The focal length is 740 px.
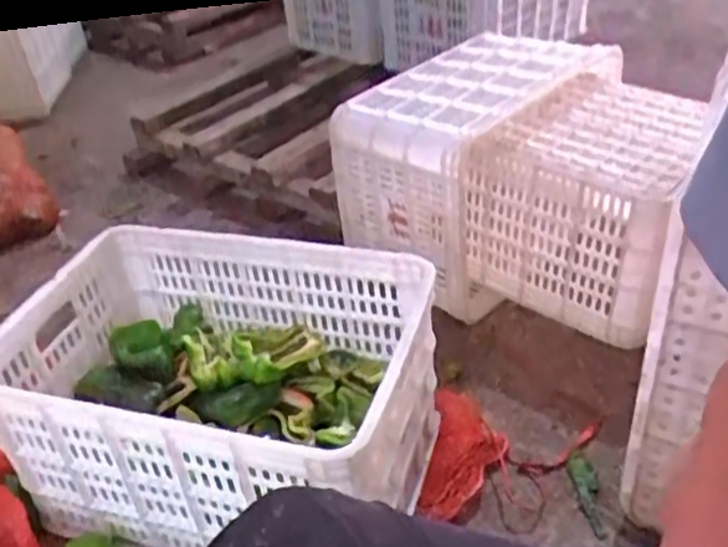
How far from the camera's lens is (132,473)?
85.4 centimetres

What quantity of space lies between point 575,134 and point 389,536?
77.2 cm

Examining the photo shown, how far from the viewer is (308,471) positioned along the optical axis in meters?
0.715

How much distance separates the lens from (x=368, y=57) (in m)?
1.665

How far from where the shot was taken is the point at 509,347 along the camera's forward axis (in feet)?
3.874

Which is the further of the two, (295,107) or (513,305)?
(295,107)

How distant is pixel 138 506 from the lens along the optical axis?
89.1cm

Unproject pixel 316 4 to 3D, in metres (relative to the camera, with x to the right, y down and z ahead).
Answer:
(-0.106, -0.594, 1.626)

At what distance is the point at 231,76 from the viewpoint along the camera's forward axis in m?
1.602

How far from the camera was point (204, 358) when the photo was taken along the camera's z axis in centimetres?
98.1

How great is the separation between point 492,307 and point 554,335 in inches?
4.31

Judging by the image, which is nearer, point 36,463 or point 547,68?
point 36,463

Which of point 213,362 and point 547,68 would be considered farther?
point 547,68

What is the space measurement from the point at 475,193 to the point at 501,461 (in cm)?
40.1

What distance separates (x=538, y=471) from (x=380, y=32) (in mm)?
1014

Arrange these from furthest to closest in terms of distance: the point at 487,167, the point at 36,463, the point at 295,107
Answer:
the point at 295,107 → the point at 487,167 → the point at 36,463

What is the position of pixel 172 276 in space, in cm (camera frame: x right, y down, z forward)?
(-28.6, 0.5, 109.6)

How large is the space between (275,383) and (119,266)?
29.1cm

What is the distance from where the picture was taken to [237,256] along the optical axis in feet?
3.296

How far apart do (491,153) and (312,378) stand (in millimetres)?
424

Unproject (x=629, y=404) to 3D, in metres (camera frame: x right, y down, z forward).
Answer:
(0.391, 0.193, 1.085)

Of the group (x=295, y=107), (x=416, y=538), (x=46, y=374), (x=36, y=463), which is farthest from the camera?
(x=295, y=107)

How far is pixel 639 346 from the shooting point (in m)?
1.151
